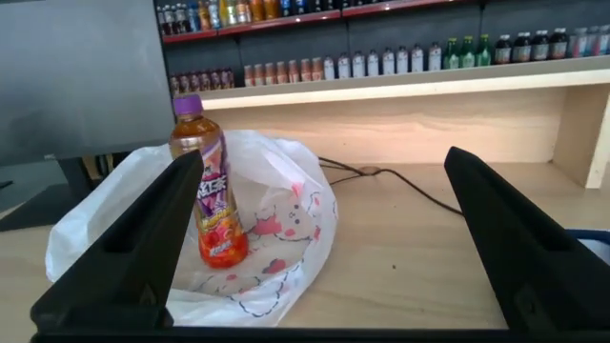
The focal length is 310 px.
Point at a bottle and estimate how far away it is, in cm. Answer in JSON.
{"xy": [197, 132], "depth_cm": 34.7}
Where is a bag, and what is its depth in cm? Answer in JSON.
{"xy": [244, 295], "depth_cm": 32.3}
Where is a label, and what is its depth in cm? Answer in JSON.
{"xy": [403, 55], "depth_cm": 174.9}
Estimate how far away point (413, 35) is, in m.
1.83
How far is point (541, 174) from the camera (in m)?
0.52
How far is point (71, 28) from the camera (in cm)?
56.1
